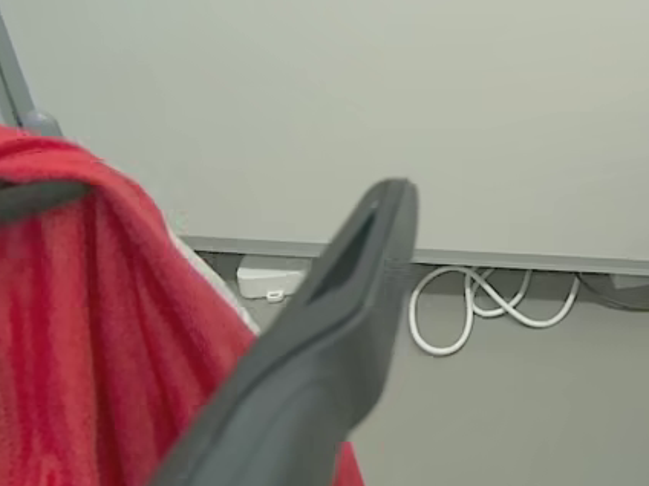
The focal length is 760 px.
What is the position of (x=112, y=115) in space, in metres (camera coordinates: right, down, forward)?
(-0.228, -0.146, 0.941)

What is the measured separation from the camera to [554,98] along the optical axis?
2.321ft

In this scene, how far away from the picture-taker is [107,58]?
0.90 m

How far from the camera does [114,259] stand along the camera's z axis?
0.793 feet

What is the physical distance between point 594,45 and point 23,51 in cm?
62.8

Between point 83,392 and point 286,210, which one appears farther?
point 286,210

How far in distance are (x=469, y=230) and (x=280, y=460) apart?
781 millimetres

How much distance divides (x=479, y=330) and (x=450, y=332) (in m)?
0.03

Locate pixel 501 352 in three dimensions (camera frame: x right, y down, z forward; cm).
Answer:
(18.8, 12.2, 82.2)

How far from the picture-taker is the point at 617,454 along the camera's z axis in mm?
670

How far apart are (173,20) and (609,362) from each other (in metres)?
0.58

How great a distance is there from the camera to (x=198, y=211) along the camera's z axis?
97.5cm

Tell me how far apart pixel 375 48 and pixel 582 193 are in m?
0.26

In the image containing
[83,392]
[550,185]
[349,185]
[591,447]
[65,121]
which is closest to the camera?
[83,392]

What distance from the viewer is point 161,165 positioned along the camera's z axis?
0.96 metres

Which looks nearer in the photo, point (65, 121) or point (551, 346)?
point (551, 346)

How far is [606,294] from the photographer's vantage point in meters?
0.85

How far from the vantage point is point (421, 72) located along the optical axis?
0.75 m

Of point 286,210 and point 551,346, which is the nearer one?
point 551,346

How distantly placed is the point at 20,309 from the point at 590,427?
0.60 meters

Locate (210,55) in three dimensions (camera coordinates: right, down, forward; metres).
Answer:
(-0.115, -0.197, 0.841)

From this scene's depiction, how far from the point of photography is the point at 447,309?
2.954 ft

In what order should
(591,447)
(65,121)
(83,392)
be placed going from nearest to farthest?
(83,392) → (591,447) → (65,121)
